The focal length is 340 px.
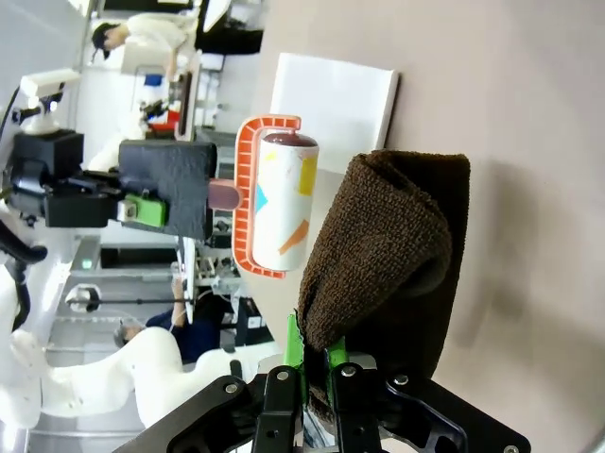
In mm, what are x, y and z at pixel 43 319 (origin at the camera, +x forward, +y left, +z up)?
(3193, 3065, -1027)

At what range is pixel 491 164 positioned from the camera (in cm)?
20.8

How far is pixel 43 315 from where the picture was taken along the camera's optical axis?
126.83 inches

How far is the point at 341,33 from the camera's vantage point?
378mm

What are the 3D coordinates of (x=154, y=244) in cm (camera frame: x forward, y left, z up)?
(532.4, 242.3, -19.4)

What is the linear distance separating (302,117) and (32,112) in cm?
27.1

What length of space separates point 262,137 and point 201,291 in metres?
2.155

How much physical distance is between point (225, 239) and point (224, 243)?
2.6 cm

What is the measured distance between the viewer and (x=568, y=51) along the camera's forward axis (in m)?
0.141

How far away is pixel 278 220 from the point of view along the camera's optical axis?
0.262 meters

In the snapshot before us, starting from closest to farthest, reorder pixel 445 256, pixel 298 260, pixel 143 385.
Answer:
pixel 445 256 < pixel 298 260 < pixel 143 385

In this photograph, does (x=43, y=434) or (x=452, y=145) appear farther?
(x=43, y=434)

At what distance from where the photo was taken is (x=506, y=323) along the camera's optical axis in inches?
7.65

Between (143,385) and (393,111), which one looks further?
(143,385)

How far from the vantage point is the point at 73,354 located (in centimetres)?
314.6

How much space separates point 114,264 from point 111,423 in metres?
2.899

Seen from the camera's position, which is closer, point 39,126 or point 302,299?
point 302,299

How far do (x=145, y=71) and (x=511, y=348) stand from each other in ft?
19.458

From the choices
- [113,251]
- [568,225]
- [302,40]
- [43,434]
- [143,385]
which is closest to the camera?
[568,225]

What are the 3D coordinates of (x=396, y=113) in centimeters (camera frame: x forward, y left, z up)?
(29.8, -8.7, 11.0)

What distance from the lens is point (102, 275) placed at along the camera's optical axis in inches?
180.69

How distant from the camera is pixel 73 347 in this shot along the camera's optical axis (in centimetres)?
324.4

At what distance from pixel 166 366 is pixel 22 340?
0.321 m
